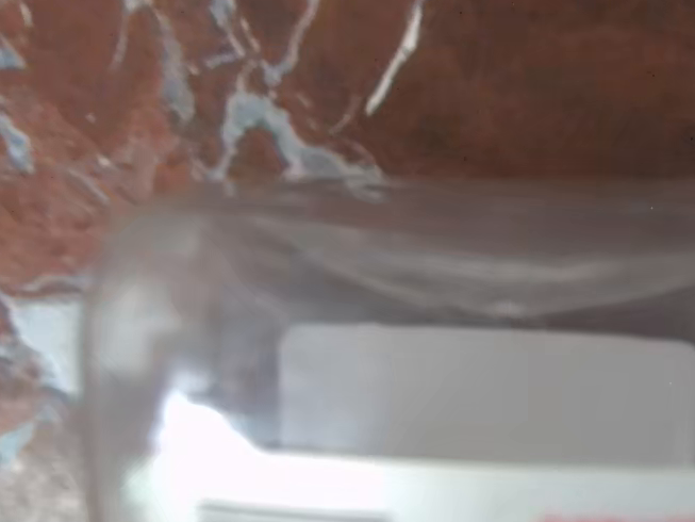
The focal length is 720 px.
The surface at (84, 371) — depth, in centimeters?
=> 10.1 centimeters
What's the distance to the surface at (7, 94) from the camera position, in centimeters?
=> 10.0 centimeters
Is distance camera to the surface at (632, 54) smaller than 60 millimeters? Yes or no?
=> no
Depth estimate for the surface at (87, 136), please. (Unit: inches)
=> 3.9 inches
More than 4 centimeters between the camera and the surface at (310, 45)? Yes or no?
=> yes
